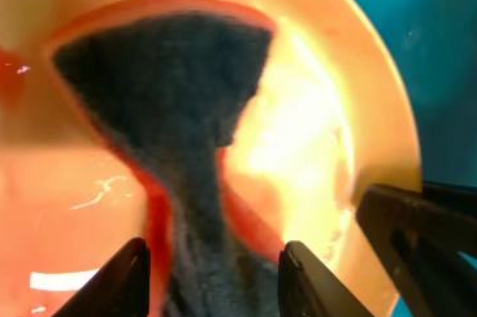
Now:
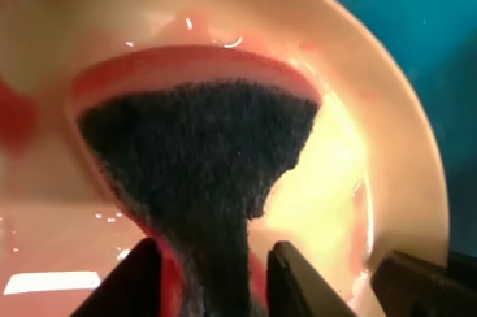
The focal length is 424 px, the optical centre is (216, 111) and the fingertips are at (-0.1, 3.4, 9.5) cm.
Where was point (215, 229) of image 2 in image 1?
[182, 147]
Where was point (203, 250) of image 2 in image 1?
[177, 170]
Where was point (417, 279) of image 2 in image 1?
[394, 206]
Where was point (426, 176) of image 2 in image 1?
[394, 108]
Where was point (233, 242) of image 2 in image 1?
[199, 158]
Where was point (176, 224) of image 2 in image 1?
[152, 150]
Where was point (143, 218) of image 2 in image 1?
[122, 148]
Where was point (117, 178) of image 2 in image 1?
[93, 109]
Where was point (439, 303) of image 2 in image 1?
[413, 222]
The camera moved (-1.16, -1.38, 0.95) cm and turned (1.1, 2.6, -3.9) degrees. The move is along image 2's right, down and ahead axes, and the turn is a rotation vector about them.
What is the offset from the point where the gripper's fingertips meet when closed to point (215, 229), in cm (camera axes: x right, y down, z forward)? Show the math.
In image 1: (182, 147)
Lens distortion: small
Corrected for the turn = (182, 147) rotated by (-1.1, -2.6, 3.9) degrees = (160, 152)
Disparity in y = 152 - 229 = -77 px
Pixels from centre = 152 - 111 = 41 px
Depth = (focal length * move down - pixels from centre * move ahead) / disparity = (424 * (-1.38) - 41 * 0.95) / (-77) = (-585.12 - 38.95) / (-77) = -624.07 / (-77) = 8.1 cm
Right of the camera = (x - centre x) * depth / focal length = (215 - 216) * 8.1 / 424 = 0.0 cm
Down from the camera = (y - centre y) * depth / focal length = (229 - 111) * 8.1 / 424 = 2.3 cm
From the fingertips = (right, down, depth) - fingertips = (0.0, 2.3, 8.1) - (-0.1, 3.4, 9.5) = (0.1, -1.1, -1.4) cm
Between the fingers? maybe
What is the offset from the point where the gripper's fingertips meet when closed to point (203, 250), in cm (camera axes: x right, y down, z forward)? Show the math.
In image 1: (177, 170)
Lens distortion: small
Corrected for the turn = (177, 170) rotated by (-1.1, -2.6, 3.9) degrees = (153, 175)
Disparity in y = 175 - 250 = -75 px
Pixels from centre = 175 - 111 = 64 px
Depth = (focal length * move down - pixels from centre * move ahead) / disparity = (424 * (-1.38) - 64 * 0.95) / (-75) = (-585.12 - 60.8) / (-75) = -645.92 / (-75) = 8.6 cm
Right of the camera = (x - centre x) * depth / focal length = (203 - 216) * 8.6 / 424 = -0.3 cm
Down from the camera = (y - centre y) * depth / focal length = (250 - 111) * 8.6 / 424 = 2.8 cm
From the fingertips = (right, down, depth) - fingertips = (-0.3, 2.8, 8.6) - (-0.1, 3.4, 9.5) = (-0.2, -0.6, -0.9) cm
Between the fingers? yes
